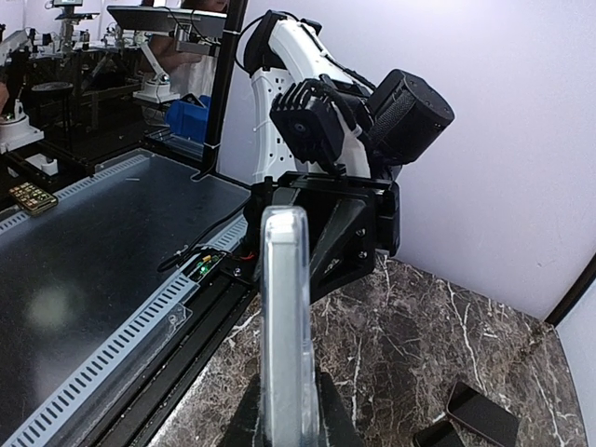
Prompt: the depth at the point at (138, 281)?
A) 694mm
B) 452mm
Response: B

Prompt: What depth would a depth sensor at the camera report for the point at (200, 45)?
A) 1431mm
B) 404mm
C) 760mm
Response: C

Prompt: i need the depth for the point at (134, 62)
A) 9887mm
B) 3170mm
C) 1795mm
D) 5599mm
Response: B

